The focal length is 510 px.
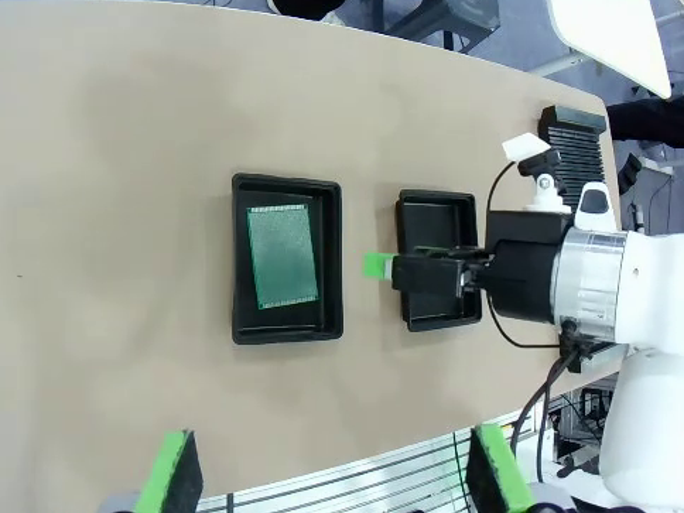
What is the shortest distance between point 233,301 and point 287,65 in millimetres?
310

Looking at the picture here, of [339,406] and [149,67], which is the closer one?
[149,67]

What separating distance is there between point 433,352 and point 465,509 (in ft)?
1.424

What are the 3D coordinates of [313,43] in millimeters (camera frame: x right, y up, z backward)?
(-38, 288, -645)

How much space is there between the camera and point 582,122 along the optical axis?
34.19 inches

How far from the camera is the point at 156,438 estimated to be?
1.700 ft

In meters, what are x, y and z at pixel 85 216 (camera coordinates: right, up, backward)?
(-0.273, 0.045, -0.496)

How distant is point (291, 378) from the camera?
1.988 feet

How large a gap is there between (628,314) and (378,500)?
644mm

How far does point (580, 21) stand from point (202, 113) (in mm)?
912

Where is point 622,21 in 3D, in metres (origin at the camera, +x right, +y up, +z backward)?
(0.751, 0.638, -1.121)

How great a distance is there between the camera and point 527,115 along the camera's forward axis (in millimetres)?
853

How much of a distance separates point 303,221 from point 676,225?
3607 millimetres

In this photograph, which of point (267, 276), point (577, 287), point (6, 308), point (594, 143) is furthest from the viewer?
point (594, 143)

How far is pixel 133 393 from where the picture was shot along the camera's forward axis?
1.674 ft

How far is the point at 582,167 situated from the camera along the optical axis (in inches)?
35.29

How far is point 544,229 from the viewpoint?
0.372 m

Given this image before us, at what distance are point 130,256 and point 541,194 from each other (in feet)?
1.359

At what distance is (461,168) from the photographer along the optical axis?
76.0 cm

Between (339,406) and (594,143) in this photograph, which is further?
(594,143)

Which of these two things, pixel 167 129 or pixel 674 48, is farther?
pixel 674 48

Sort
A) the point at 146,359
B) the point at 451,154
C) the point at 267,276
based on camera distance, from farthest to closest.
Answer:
the point at 451,154 > the point at 267,276 > the point at 146,359

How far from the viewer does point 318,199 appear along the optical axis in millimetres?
632
